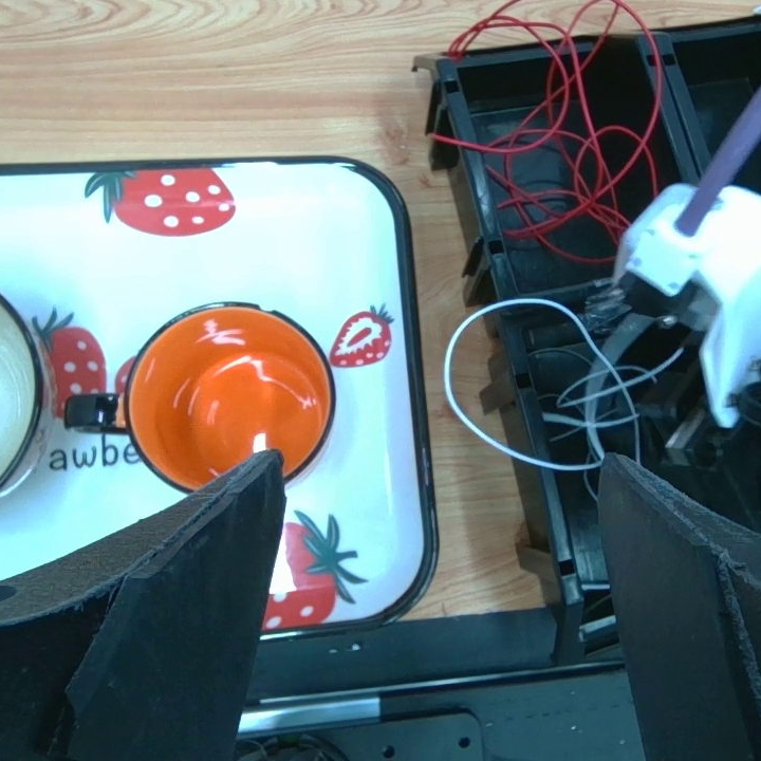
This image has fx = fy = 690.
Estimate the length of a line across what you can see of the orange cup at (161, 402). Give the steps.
True size ≈ 12.0 cm
Edge pixels: (65, 415), (333, 380)
Size in pixels = √((333 - 65)² + (415 - 380)²) = 270 px
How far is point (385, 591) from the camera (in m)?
0.372
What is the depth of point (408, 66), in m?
0.435
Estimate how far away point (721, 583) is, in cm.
8.4
